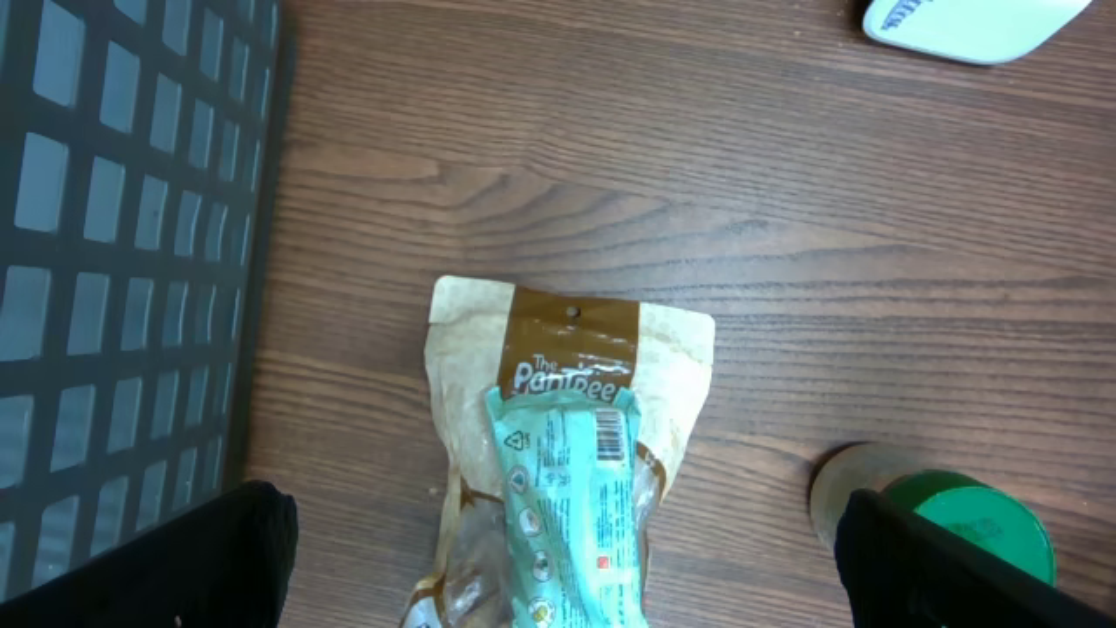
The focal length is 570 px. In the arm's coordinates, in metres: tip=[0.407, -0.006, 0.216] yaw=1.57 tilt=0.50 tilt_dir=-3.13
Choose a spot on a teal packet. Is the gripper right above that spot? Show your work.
Teal packet: at (564, 433)
Spot straight below the gripper: (560, 400)
Error right in the picture ≈ 0.002 m
Error up in the picture ≈ -0.015 m
Picture right, in the arm's axes = (cos(yaw), sin(yaw)) = (cos(1.57), sin(1.57)) = (0.001, 1.000)
Picture up, in the arm's axes = (-sin(yaw), cos(yaw)) = (-1.000, 0.001)
Move = error right × picture right + error up × picture up = 0.002 × (0.001, 1.000) + (-0.015) × (-1.000, 0.001) = (0.015, 0.002) m
New position = tip + move = (0.407, -0.006) + (0.015, 0.002) = (0.422, -0.004) m
Length of the move = √(0.015² + 0.002²) = 0.015 m
Lined up (within 0.02 m)? 0.015 < 0.02, so yes
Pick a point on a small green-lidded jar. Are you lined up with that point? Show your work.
Small green-lidded jar: at (944, 496)
Spot straight below the gripper: (560, 400)
Error right in the picture ≈ 0.157 m
Error up in the picture ≈ -0.034 m
Picture right, in the arm's axes = (cos(yaw), sin(yaw)) = (cos(1.57), sin(1.57)) = (0.001, 1.000)
Picture up, in the arm's axes = (-sin(yaw), cos(yaw)) = (-1.000, 0.001)
Move = error right × picture right + error up × picture up = 0.157 × (0.001, 1.000) + (-0.034) × (-1.000, 0.001) = (0.034, 0.157) m
New position = tip + move = (0.407, -0.006) + (0.034, 0.157) = (0.441, 0.151) m
Length of the move = √(0.034² + 0.157²) = 0.161 m
Lined up (within 0.02 m)? 0.161 ≥ 0.02, so no
